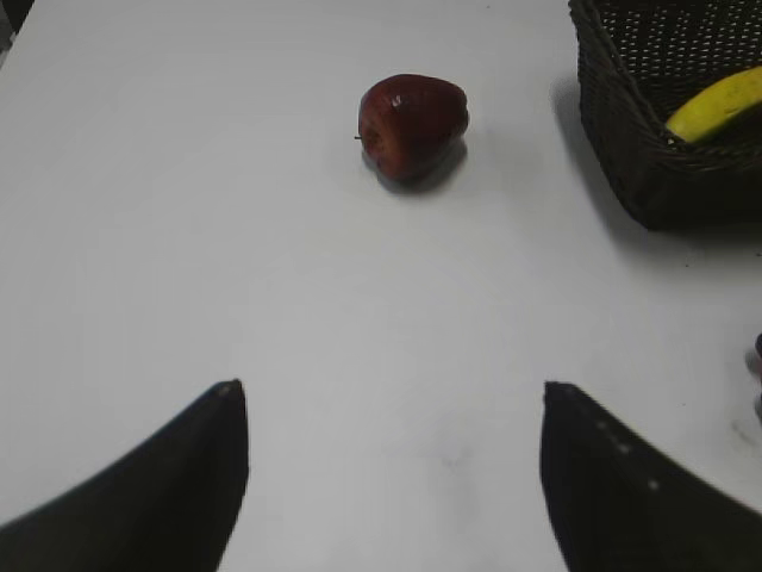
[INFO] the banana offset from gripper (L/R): 238 mm right
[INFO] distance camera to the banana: 428 mm
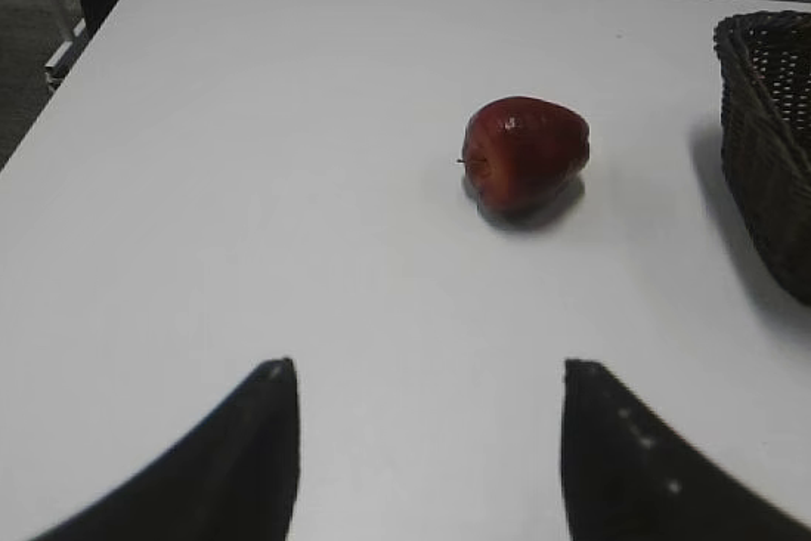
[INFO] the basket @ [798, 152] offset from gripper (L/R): 201 mm right
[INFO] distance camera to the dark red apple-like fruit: 452 mm
